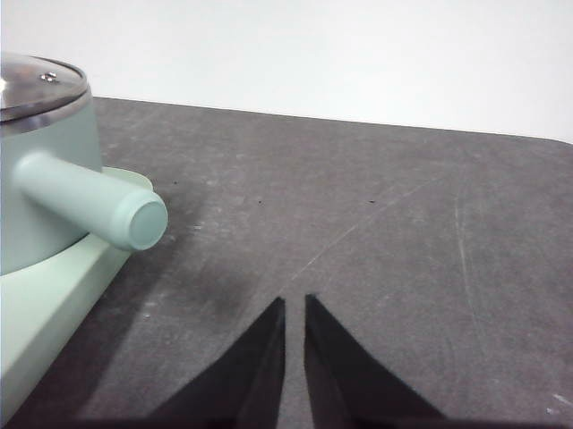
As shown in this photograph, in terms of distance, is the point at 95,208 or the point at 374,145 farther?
the point at 374,145

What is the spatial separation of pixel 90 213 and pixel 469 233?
14.05 inches

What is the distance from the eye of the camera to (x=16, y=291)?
8.76 inches

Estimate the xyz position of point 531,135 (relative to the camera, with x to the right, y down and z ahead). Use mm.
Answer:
(411, -135, 702)

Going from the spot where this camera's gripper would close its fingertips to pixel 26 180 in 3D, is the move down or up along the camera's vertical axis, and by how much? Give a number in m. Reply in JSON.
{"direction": "up", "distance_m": 0.047}

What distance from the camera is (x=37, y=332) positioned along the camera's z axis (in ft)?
0.657

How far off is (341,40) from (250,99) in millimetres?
182

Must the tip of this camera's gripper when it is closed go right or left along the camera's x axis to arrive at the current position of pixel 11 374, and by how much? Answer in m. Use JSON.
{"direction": "left", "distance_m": 0.129}

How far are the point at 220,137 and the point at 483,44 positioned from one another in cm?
43.6

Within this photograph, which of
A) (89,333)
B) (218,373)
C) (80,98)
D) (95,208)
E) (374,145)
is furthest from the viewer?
(374,145)

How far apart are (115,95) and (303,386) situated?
0.664 m

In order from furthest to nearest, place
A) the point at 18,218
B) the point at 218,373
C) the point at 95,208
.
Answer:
the point at 18,218
the point at 95,208
the point at 218,373

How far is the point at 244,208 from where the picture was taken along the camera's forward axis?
1.411 feet

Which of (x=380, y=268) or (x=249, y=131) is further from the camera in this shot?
(x=249, y=131)

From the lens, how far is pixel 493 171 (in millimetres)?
566

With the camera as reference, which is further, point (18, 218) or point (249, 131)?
point (249, 131)

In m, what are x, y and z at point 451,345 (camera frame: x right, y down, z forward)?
(0.112, 0.094, 0.287)

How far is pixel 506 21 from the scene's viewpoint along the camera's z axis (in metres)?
0.617

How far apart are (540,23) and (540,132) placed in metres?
0.179

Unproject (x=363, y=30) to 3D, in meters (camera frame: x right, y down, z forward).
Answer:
(0.110, -0.290, 0.642)

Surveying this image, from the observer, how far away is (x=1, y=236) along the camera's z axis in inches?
8.81

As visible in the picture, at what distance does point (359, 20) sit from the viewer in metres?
0.635

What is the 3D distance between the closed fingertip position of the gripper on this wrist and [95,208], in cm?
12.5

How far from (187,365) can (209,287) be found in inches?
2.90

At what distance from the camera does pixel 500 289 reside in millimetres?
344

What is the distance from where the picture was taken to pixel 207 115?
0.685 meters

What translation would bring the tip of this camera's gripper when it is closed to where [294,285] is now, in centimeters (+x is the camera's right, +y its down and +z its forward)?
(-0.1, 3.0, 20.7)
